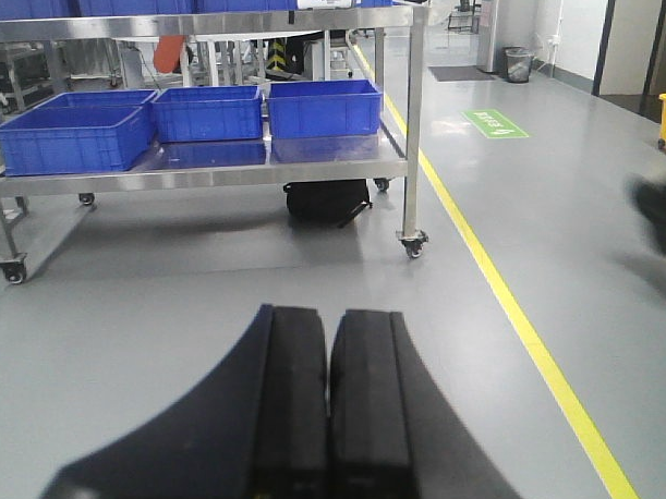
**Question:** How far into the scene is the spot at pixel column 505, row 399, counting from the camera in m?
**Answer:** ~1.37m

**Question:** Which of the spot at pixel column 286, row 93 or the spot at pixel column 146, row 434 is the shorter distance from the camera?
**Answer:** the spot at pixel column 146, row 434

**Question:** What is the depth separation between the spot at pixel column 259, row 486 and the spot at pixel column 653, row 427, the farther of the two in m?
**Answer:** ~1.22m

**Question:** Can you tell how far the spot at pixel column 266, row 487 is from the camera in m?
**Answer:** ~0.07m

